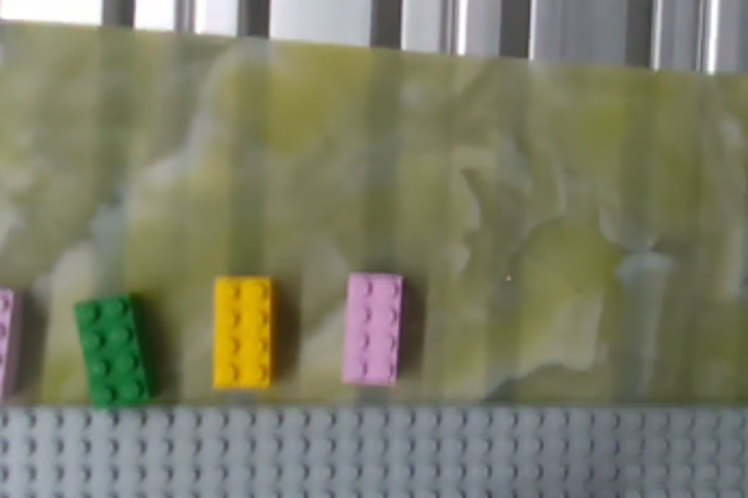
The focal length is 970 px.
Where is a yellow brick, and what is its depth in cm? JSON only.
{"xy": [240, 292], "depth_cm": 28.5}
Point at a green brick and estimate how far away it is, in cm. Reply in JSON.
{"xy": [106, 317], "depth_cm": 28.2}
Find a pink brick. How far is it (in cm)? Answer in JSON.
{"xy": [374, 289], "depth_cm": 28.9}
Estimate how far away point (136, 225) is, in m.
0.292
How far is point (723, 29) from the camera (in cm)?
30.7
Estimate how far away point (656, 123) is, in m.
0.304
